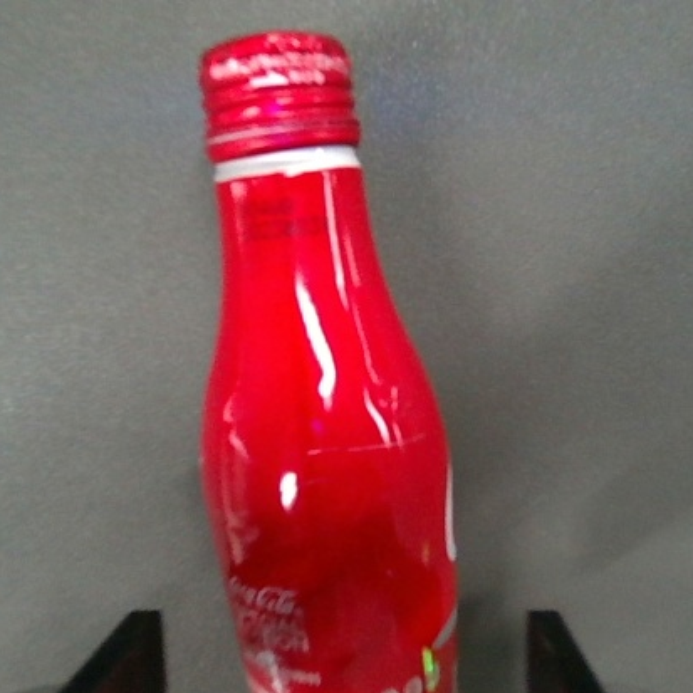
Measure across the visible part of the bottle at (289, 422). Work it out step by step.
Actual size ~ 4.7 cm
Edge pixels: (203, 428), (439, 414)
Apparent size = sqrt((439 - 203)**2 + (428 - 414)**2) = 236 px
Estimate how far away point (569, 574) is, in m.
0.177
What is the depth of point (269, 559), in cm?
12.1
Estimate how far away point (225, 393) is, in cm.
12.2
